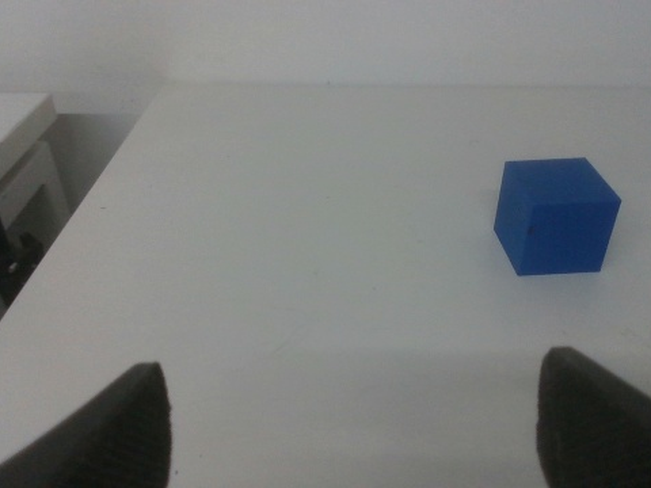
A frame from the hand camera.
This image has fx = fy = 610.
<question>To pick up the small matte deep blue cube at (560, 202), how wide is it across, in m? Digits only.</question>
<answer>0.071</answer>
